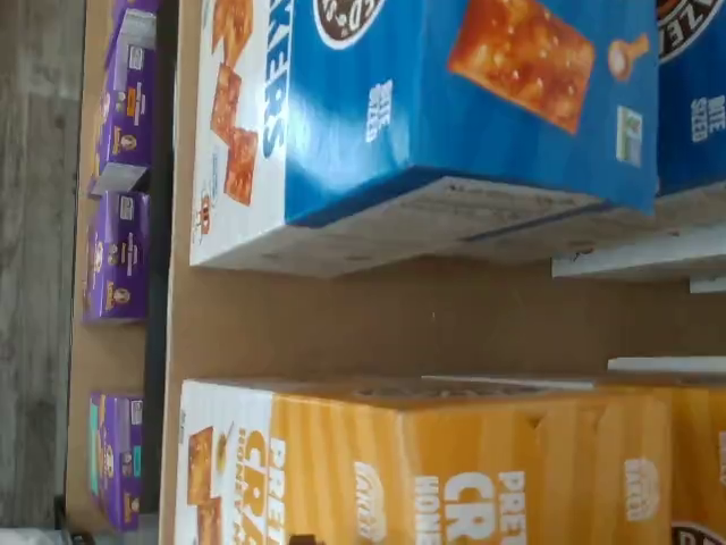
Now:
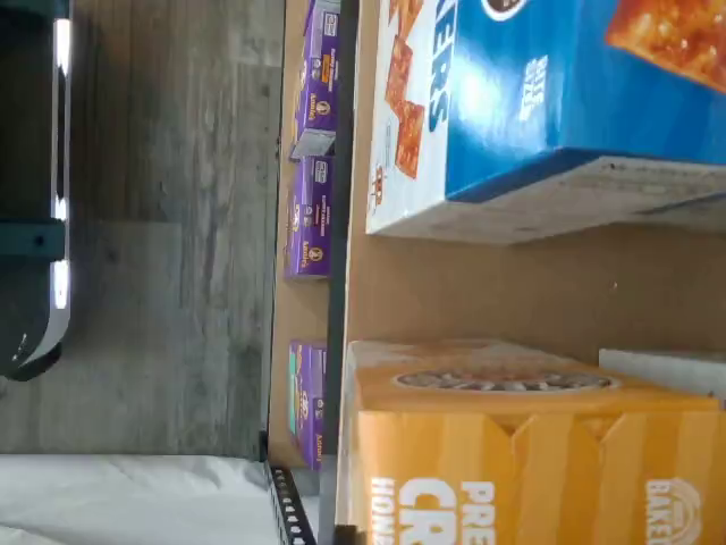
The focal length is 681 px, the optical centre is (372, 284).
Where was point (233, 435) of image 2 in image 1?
[22, 502]
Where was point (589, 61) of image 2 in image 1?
[433, 86]
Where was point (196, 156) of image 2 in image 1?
out of view
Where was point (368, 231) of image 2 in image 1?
[192, 262]
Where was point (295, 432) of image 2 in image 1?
[98, 492]
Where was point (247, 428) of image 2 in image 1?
[40, 493]
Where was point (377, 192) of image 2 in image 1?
[203, 222]
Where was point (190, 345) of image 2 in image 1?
out of view
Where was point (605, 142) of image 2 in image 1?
[451, 161]
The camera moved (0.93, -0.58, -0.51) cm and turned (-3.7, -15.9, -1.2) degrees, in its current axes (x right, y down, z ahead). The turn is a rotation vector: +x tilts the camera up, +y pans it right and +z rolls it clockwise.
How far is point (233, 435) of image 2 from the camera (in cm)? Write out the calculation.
In image 1: (22, 502)
Lens distortion: small
Without the rotation = (22, 502) rotated by (3.7, 15.9, 1.2) degrees = (236, 432)
Shift in x = 236 - 233 = 3 px, too small to triangulate
Depth by eye ≈ 103.4 cm
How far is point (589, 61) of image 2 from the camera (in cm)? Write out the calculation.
In image 1: (433, 86)
Lens distortion: small
Without the rotation = (433, 86) rotated by (3.7, 15.9, 1.2) degrees = (643, 25)
Shift in x = 643 - 589 = 54 px
Pixels from centre = 643 - 372 = 271 px
Depth = (focal length × move right - pixels from centre × move ahead) / shift = (681 × 0.93 - 271 × (-0.51)) / 54 = (633.33 - (-138.21)) / 54 = 771.54 / 54 = 14.3 cm
